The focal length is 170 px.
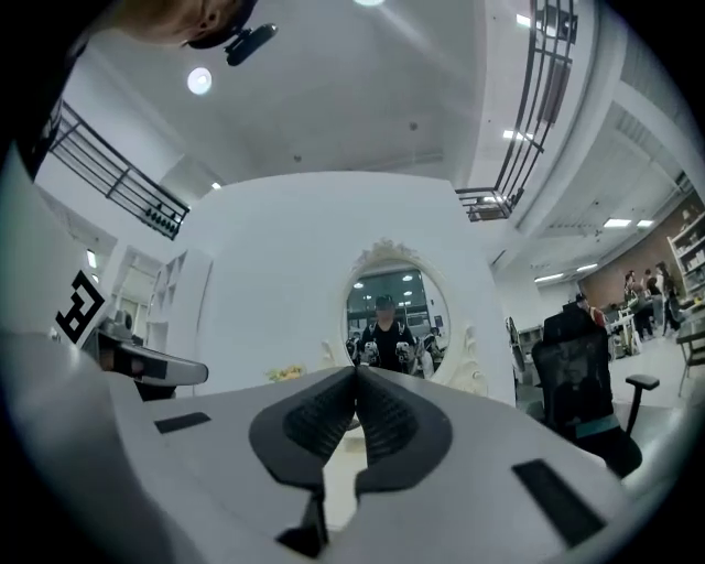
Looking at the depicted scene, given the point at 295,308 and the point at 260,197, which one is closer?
the point at 295,308

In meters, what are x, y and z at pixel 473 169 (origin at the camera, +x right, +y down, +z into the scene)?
(3.246, -3.124, 3.570)

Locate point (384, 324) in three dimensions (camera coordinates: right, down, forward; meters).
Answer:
(0.130, 0.193, 0.734)

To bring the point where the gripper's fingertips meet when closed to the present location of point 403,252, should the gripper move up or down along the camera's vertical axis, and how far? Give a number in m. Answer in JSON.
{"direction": "up", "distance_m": 0.188}

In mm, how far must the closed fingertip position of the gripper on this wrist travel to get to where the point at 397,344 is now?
647

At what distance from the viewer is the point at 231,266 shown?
3.859 ft

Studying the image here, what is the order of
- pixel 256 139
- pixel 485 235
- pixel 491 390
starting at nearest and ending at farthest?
pixel 491 390 < pixel 485 235 < pixel 256 139

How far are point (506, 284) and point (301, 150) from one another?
6170 mm

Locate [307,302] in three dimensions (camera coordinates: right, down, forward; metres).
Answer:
(-0.245, 0.107, 0.830)

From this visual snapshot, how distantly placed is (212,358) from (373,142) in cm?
521.5

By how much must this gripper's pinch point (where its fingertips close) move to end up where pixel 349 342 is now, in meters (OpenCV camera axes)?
(-0.022, 0.222, 0.628)

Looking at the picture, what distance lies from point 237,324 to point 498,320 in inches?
55.13

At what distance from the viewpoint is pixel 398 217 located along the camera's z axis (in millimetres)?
880

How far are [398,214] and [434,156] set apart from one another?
483.7cm

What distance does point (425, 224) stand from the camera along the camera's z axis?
82.5 cm

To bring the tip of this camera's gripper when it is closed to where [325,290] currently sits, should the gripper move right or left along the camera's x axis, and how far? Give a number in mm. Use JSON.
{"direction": "left", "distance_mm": 146}

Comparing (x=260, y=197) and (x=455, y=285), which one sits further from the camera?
(x=260, y=197)

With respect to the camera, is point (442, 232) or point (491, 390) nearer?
point (491, 390)

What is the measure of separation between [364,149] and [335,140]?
2.620 ft

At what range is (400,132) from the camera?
3.349m

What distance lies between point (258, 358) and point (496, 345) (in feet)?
3.714

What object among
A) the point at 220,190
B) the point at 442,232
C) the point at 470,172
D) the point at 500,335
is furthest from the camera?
the point at 470,172

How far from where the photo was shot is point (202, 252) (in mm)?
1281

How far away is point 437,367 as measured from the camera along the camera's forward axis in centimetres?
59.3

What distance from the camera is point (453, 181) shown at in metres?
4.299

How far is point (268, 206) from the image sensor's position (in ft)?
4.350

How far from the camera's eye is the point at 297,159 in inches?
155.96
